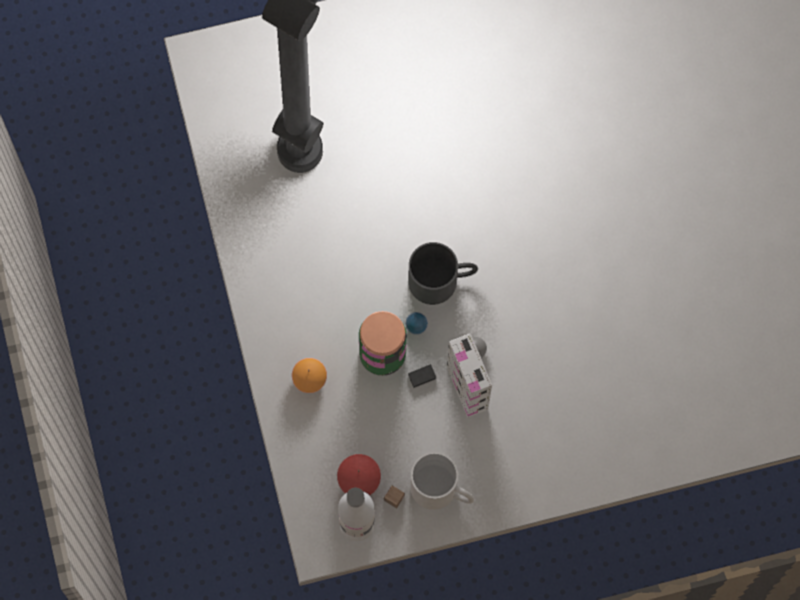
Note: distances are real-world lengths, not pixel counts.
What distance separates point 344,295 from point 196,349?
0.757 meters

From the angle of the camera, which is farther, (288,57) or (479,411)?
(479,411)

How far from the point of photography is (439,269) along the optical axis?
4.385 metres

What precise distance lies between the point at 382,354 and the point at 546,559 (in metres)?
0.906

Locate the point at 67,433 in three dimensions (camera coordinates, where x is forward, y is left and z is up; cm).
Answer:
(437.9, 59.0, -23.7)

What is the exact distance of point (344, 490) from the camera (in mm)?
4230

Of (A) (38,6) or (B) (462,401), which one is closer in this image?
(B) (462,401)

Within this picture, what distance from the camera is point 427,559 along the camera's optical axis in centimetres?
493.3

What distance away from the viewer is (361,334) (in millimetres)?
4209

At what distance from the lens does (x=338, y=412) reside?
14.155 ft

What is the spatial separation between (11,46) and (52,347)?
955 millimetres

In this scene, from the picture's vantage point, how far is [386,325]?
13.824ft

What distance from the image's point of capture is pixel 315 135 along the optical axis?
432.4 cm

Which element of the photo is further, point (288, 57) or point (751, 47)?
point (751, 47)

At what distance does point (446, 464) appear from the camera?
4245 millimetres

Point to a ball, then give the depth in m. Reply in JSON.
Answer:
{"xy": [416, 323], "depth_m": 4.320}

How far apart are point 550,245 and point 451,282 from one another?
0.225 meters

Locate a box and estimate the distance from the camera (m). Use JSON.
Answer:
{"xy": [469, 375], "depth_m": 4.156}

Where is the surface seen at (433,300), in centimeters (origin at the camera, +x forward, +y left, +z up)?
(434.4, -5.9, -0.1)
